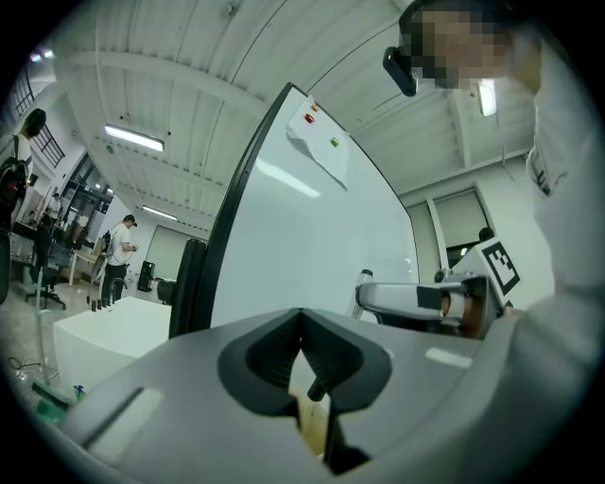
From the lens, the spot at pixel column 202, row 257 is about 0.4 feet away.
Looking at the spot at pixel column 195, row 215 and the spot at pixel column 218, row 174, what sits nearer the lens is the spot at pixel column 218, row 174.
In this photo, of the spot at pixel column 192, row 204 and the spot at pixel column 192, row 243, the more distant one is the spot at pixel column 192, row 204.
Measured from the camera, the spot at pixel column 373, row 159 is 5.4 feet away.
The camera sees the spot at pixel column 190, row 202 at a depth of 10.0 feet.
